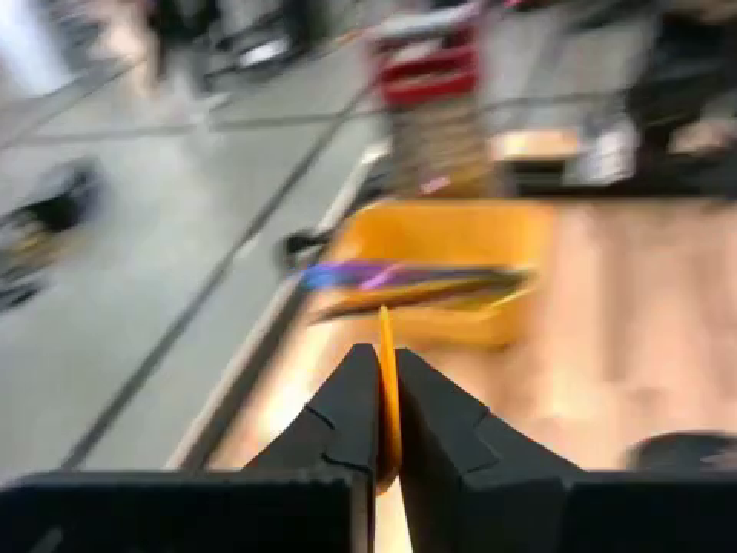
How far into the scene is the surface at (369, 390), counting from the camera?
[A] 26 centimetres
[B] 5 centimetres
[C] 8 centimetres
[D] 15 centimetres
C
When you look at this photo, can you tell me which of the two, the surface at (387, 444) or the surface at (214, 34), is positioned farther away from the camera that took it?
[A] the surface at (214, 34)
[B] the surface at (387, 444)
A
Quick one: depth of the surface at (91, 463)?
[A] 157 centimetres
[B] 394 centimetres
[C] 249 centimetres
A
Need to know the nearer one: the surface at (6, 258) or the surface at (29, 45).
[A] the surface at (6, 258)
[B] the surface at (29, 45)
A
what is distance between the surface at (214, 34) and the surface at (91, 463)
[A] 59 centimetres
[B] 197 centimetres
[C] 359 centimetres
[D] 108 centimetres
C
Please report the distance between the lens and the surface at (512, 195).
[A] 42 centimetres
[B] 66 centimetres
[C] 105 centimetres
B
